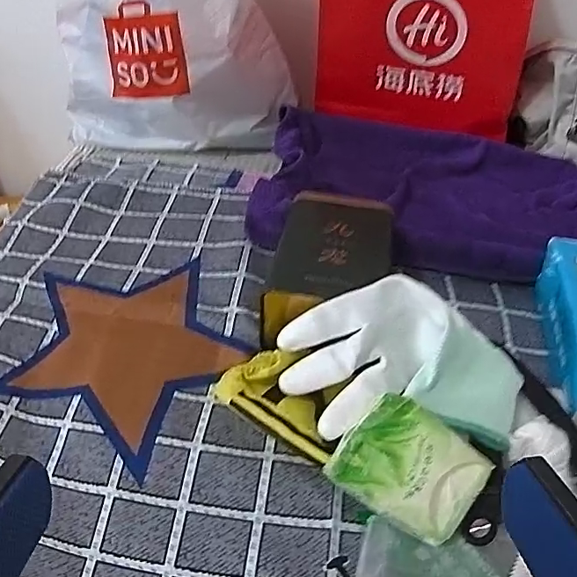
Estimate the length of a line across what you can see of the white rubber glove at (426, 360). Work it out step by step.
Real size ≈ 12.5 cm
Endpoints: (311, 353), (514, 366)
Size in the image = √((514 − 311)² + (366 − 353)²) = 203 px
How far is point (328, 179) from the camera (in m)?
0.53
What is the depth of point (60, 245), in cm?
45.1
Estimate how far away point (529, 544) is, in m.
0.09
